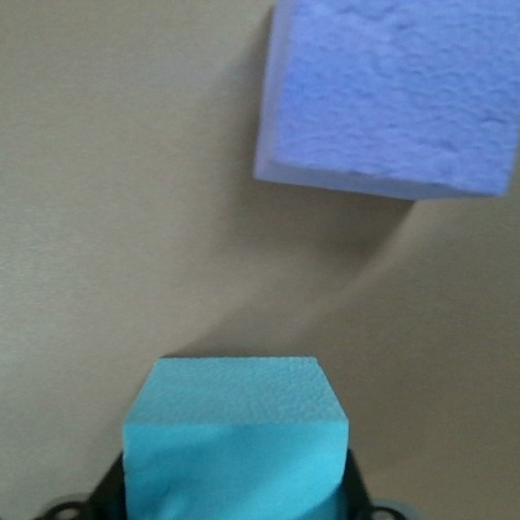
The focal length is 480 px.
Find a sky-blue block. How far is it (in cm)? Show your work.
Pixel: (235, 441)
Edge pixels: (125, 476), (340, 476)
Apparent size = 340 - 125 = 215 px
Real size ≈ 5.6 cm
Depth = focal length × real size / apparent size = 480 × 5.6 / 215 = 12.5 cm
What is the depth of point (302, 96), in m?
0.10
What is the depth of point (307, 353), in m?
0.18
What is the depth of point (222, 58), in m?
0.16
